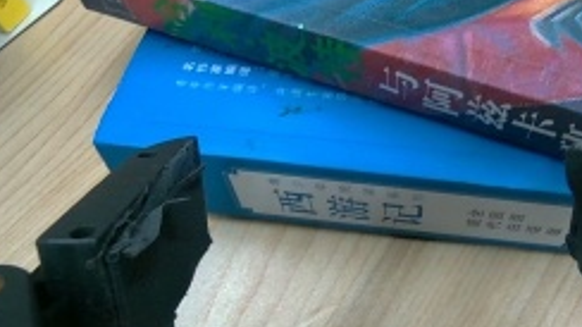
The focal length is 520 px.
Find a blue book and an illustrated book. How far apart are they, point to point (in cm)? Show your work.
Blue book: at (327, 134), depth ≈ 12.1 cm
Illustrated book: at (518, 17), depth ≈ 11.1 cm
Gap in the image plane ≈ 4.8 cm
Depth gap = 12.1 - 11.1 = 1.0 cm
Distance = √(gap in the image plane² + depth gap²) = √(4.8² + 1.0²) = 4.9 cm
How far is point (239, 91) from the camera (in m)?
0.130
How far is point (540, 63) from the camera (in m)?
0.106
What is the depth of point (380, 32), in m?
0.114
